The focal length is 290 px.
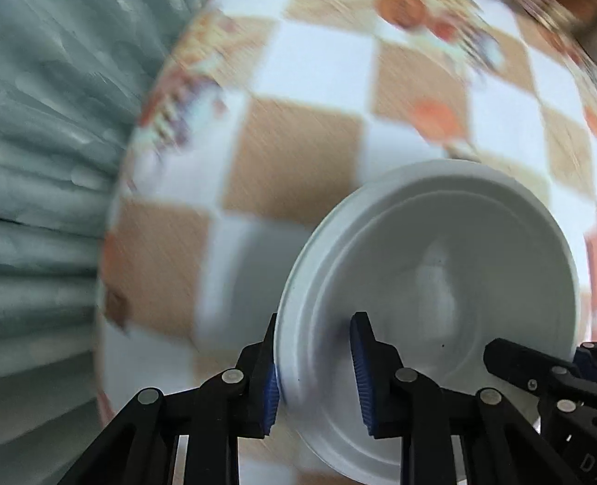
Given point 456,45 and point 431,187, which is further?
point 456,45

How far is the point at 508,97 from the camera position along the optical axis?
0.406 feet

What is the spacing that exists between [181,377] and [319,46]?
188mm

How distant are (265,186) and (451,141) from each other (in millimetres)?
96

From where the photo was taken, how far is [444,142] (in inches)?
4.86

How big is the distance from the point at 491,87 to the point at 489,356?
0.508 feet

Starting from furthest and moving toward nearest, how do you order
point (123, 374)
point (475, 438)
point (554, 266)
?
point (123, 374)
point (554, 266)
point (475, 438)

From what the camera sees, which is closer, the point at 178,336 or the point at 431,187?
the point at 431,187

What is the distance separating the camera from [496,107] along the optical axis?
4.86 inches

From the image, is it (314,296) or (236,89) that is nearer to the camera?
(314,296)

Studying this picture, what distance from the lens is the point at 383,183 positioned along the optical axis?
0.275 ft

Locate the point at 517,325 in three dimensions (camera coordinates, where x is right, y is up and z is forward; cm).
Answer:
(9.8, -3.7, 9.6)

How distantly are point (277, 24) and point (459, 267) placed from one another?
0.553 feet

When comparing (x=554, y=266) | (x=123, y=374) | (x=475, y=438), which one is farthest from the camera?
(x=123, y=374)

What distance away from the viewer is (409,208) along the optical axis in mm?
92

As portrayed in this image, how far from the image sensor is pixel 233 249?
124 millimetres

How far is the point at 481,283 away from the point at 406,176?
6.7 centimetres

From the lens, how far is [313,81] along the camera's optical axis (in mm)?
130

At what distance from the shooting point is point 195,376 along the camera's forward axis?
11.9cm

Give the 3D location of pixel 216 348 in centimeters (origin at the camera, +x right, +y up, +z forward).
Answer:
(-3.8, -4.8, 12.0)

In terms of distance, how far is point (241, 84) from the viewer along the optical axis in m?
0.13

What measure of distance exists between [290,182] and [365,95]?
61 millimetres

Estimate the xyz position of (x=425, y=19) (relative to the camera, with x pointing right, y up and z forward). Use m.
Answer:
(0.081, 0.151, 0.132)
